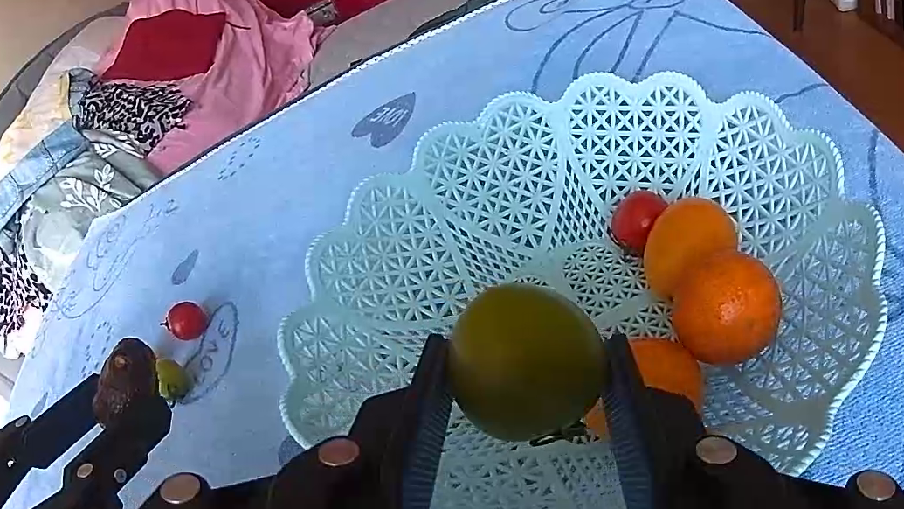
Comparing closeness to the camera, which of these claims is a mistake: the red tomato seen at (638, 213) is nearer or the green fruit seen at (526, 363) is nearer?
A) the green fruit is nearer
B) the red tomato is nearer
B

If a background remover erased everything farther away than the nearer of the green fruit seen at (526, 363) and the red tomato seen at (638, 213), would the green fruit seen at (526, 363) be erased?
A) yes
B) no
B

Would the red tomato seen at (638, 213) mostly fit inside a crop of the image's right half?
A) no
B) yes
B

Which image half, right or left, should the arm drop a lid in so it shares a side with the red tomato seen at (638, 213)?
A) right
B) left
A

